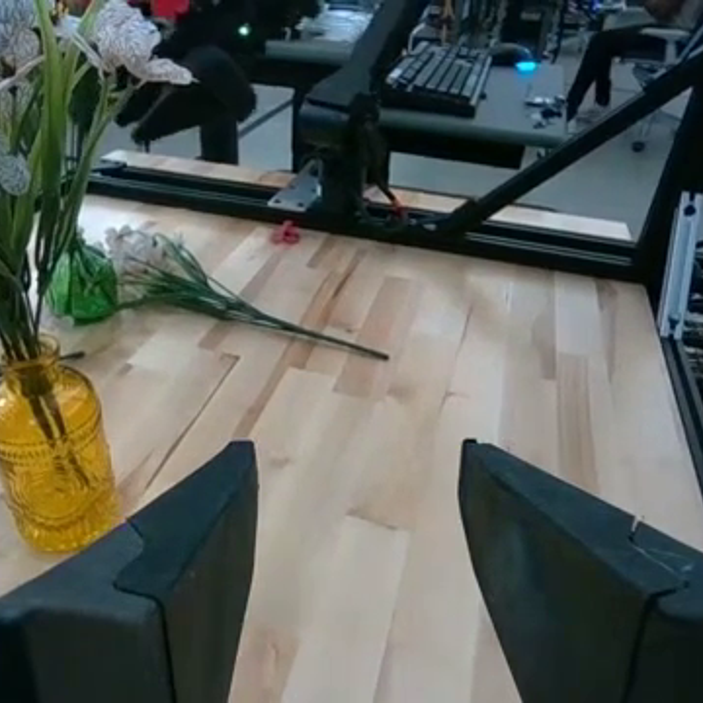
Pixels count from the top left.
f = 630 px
the yellow vase sideways distance from gripper	15.0 cm to the left
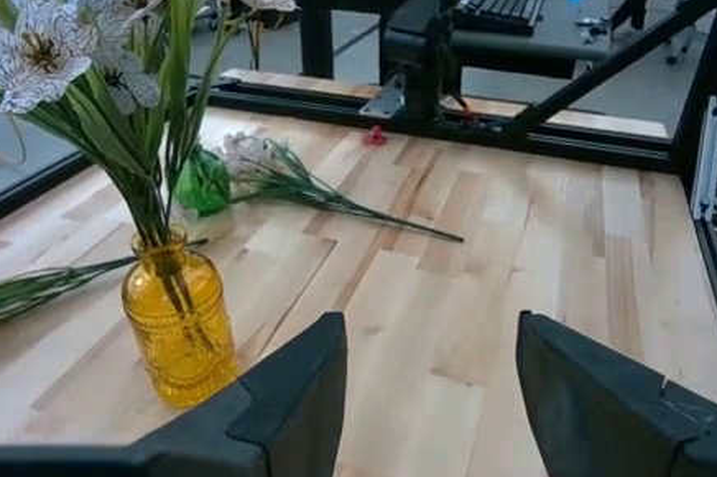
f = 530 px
the yellow vase sideways distance from gripper	14.5 cm to the left
